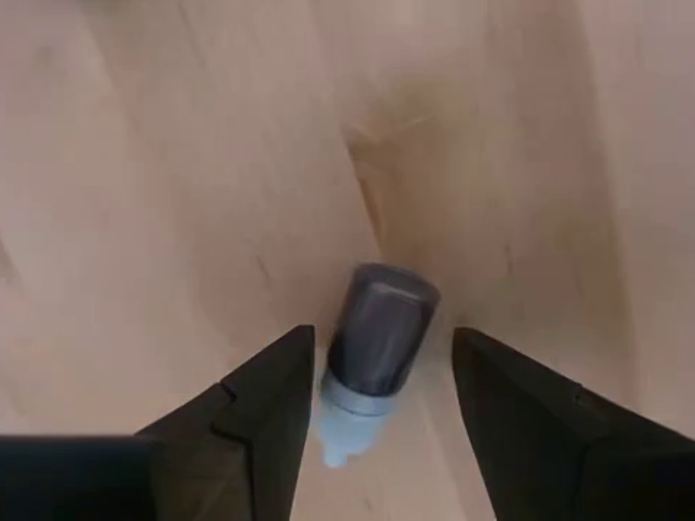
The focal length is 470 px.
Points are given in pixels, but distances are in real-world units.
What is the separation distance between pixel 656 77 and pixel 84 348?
0.146 m

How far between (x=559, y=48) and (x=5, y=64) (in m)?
0.120

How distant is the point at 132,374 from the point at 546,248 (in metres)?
0.108

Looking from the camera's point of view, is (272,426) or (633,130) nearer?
(272,426)

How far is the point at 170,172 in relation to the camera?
10.8 cm

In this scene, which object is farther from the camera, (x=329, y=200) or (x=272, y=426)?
(x=329, y=200)

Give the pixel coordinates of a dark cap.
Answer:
(380, 345)

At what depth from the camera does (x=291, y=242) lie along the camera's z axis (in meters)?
0.108

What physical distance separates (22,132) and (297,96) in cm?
6.7

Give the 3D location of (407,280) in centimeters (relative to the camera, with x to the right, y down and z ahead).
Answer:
(1.3, 0.4, 10.1)

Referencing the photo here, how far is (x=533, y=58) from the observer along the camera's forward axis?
91 millimetres

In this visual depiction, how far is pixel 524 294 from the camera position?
10.4 cm

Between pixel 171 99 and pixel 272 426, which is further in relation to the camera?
pixel 171 99

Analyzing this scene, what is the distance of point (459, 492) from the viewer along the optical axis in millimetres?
120

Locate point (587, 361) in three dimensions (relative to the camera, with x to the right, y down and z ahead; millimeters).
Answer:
(55, 23, 106)

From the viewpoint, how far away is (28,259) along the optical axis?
0.120m

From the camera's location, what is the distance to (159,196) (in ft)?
0.360

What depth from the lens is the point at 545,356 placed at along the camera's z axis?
107 millimetres
